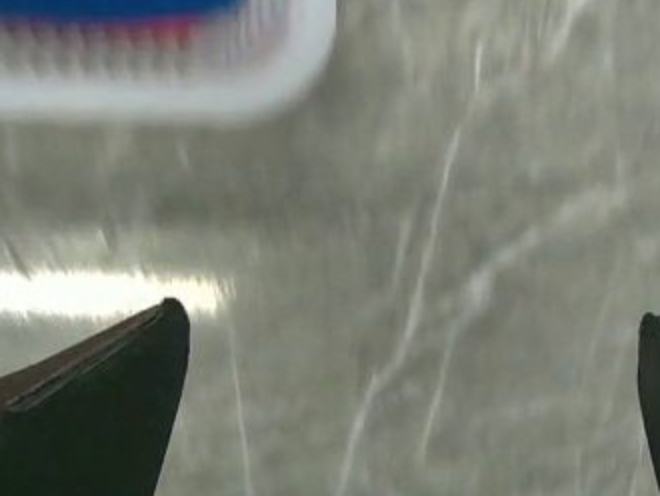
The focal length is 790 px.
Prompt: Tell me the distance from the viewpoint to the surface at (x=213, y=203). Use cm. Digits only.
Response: 34.5

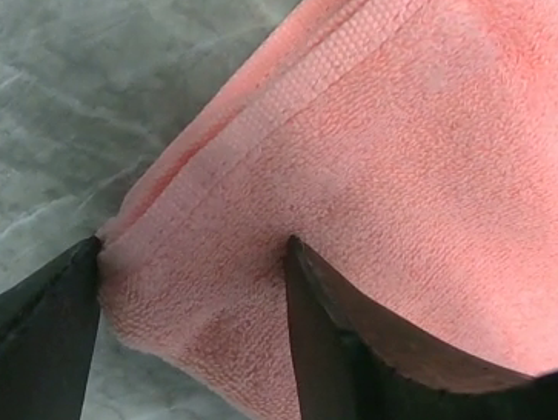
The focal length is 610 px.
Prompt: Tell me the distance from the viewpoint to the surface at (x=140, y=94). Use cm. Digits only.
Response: 13.6

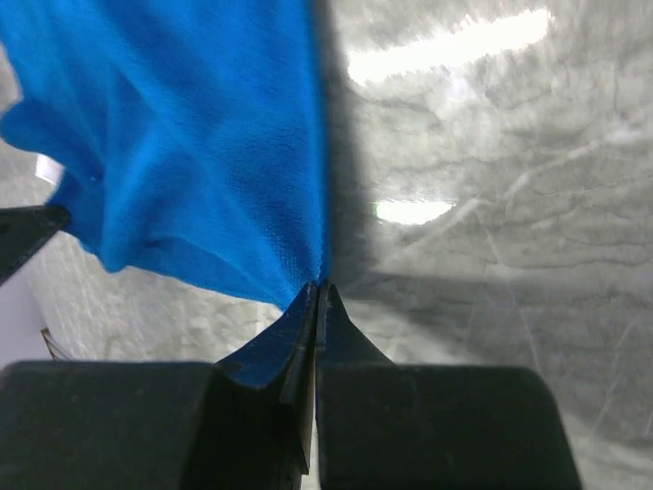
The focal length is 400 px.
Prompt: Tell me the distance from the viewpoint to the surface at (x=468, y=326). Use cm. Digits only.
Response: 12.8

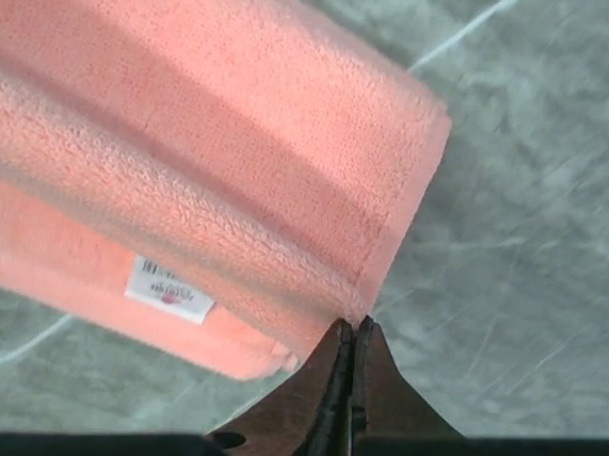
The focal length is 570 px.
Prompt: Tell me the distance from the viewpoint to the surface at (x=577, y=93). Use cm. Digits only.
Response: 21.0

